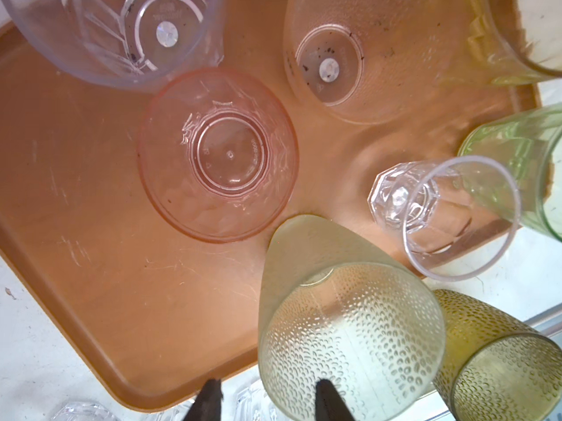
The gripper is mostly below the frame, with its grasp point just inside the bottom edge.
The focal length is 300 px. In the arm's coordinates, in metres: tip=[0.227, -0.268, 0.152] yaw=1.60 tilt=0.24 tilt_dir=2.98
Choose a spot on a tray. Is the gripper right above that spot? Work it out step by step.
Tray: at (25, 137)
Where the gripper would land: (261, 350)
Gap right in the image ≈ -0.156 m
Gap up in the image ≈ 0.084 m
Image right, in the arm's axes = (cos(yaw), sin(yaw)) = (cos(1.60), sin(1.60)) = (-0.029, 1.000)
Image up, in the arm's axes = (-sin(yaw), cos(yaw)) = (-1.000, -0.029)
Move = gap right · image right + gap up · image up = -0.156 · (-0.029, 1.000) + 0.084 · (-1.000, -0.029) = (-0.079, -0.158) m
Goal = tip + move = (0.227, -0.268) + (-0.079, -0.158) = (0.148, -0.426) m
Length of the move = √((-0.079)² + (-0.158)²) = 0.177 m
Lined up (within 0.02 m)? 0.177 ≥ 0.02, so no
